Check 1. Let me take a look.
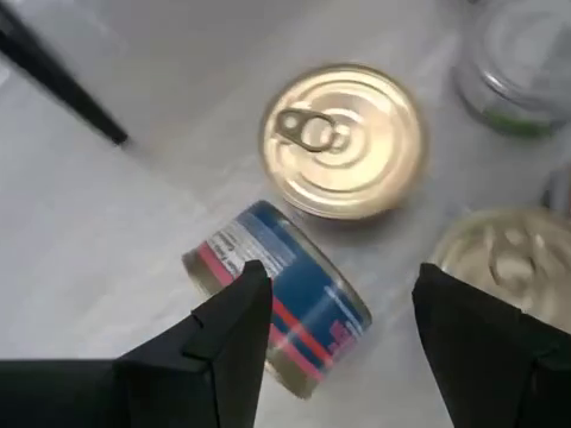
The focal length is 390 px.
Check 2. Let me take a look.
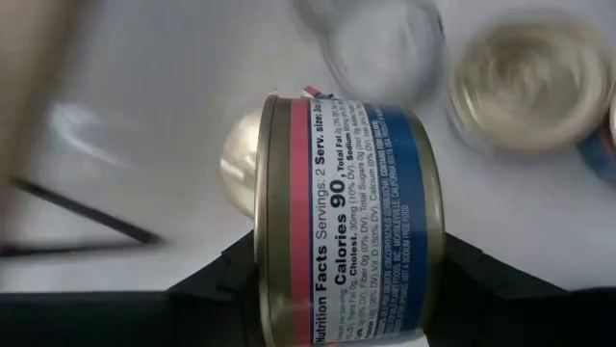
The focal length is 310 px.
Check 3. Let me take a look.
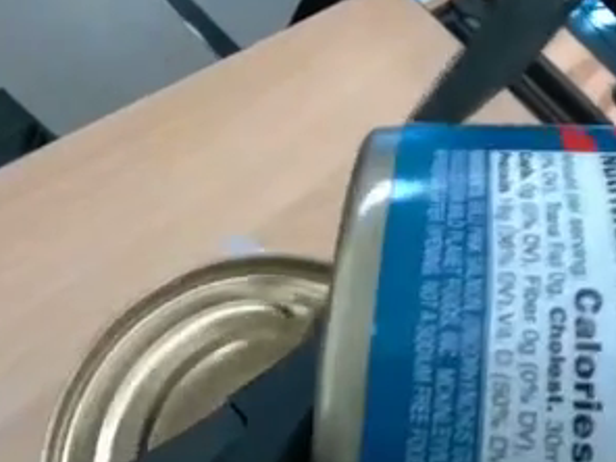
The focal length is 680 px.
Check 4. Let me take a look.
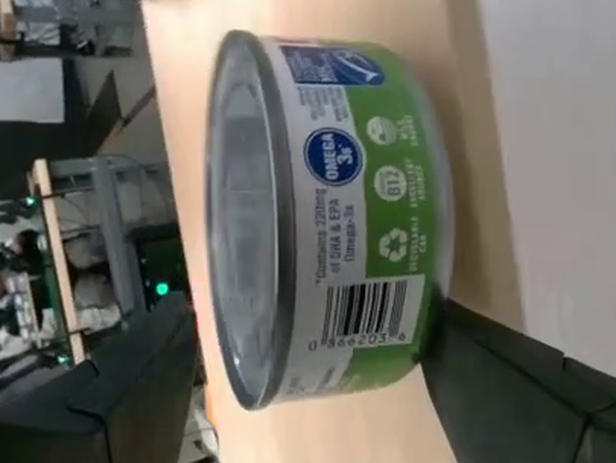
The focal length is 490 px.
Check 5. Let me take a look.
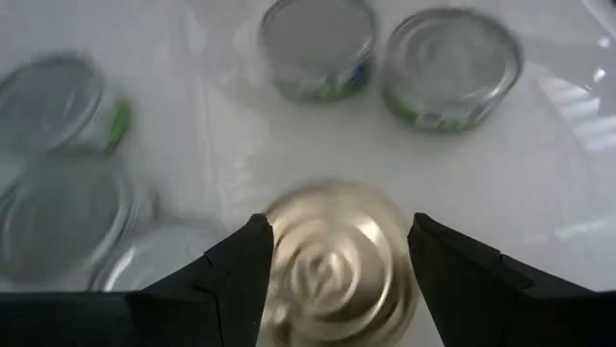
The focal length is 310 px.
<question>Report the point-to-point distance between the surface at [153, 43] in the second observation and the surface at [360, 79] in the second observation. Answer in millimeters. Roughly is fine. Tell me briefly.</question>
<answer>~249 millimeters</answer>
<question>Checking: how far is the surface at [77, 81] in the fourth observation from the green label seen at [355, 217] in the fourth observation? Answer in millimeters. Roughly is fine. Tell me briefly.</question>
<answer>About 3843 millimeters apart.</answer>
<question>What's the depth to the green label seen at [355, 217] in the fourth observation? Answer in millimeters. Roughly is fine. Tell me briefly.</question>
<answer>It's about 89 millimeters away.</answer>
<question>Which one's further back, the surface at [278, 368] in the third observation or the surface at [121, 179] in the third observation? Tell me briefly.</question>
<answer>It would be the surface at [121, 179] in the third observation.</answer>
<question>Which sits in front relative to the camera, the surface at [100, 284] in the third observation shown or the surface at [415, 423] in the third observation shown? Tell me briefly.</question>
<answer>The surface at [415, 423] in the third observation shown.</answer>
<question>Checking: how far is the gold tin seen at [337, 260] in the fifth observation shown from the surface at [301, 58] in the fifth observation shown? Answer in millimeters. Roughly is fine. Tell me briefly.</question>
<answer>I'd say 136 millimeters.</answer>
